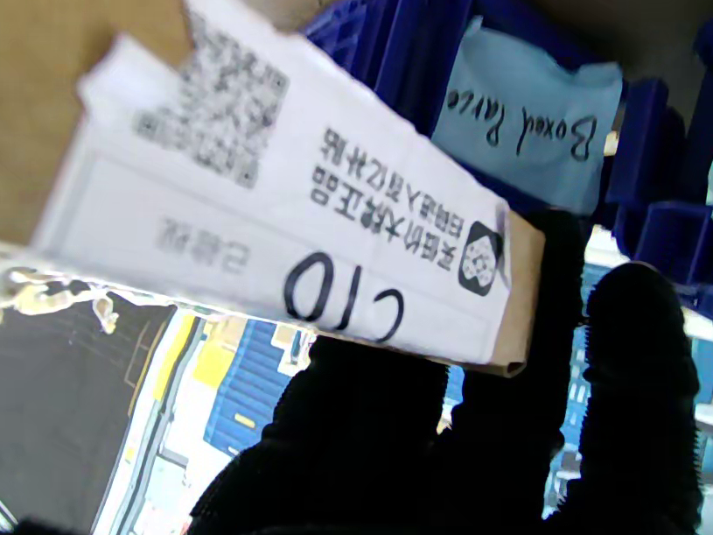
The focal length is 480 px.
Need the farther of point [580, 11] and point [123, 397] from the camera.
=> My answer is point [123, 397].
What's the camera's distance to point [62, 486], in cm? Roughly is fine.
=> 72 cm or so.
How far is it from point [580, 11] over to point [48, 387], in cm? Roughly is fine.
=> They're about 85 cm apart.
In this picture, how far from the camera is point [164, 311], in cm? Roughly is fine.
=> 69 cm.
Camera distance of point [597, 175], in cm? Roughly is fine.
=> Its depth is about 31 cm.
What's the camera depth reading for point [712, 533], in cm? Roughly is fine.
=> Roughly 38 cm.
